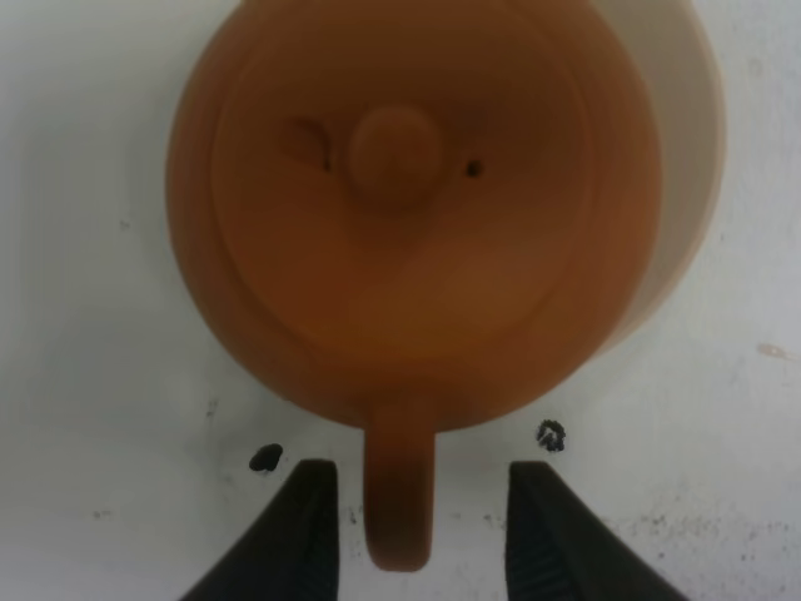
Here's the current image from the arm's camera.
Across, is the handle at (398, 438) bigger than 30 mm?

no

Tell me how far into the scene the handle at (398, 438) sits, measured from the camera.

124 mm

